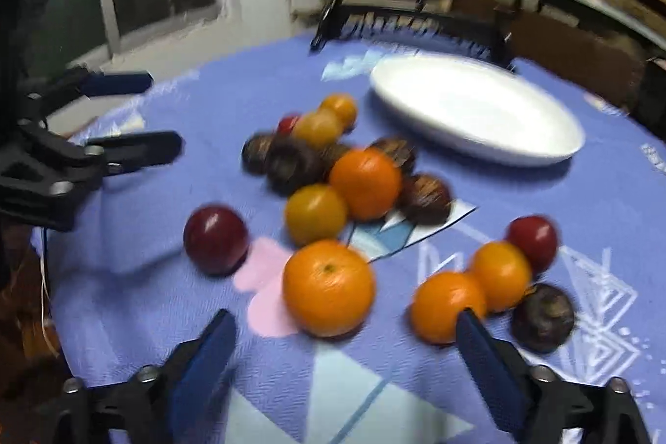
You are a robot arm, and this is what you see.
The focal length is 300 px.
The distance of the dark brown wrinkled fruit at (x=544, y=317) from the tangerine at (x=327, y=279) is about 11.8 centimetres.
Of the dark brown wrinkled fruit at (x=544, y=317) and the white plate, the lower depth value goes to the dark brown wrinkled fruit.
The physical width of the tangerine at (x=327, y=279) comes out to 4.3 centimetres.
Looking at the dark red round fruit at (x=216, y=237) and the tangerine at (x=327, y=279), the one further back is the dark red round fruit.
